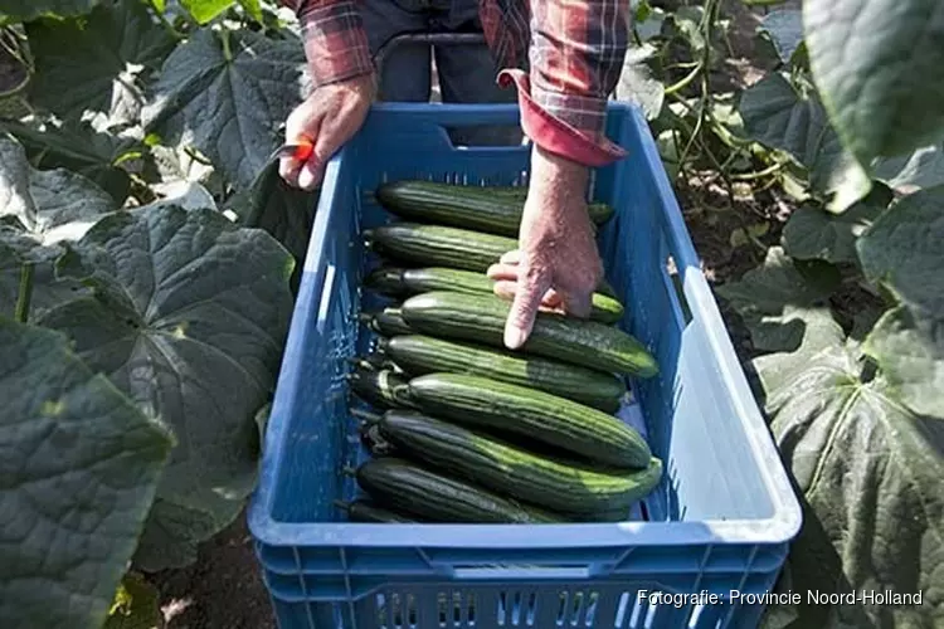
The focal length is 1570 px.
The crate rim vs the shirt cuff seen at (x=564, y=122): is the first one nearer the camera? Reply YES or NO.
YES
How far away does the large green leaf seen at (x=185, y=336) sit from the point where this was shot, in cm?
150cm
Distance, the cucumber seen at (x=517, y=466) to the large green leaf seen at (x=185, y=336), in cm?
36cm
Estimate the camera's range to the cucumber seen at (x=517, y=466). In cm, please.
158cm
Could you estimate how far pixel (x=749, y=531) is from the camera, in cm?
134cm
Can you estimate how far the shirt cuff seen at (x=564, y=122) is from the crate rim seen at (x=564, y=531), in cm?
45cm
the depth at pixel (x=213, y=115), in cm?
186cm
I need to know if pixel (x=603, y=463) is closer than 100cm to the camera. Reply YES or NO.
NO
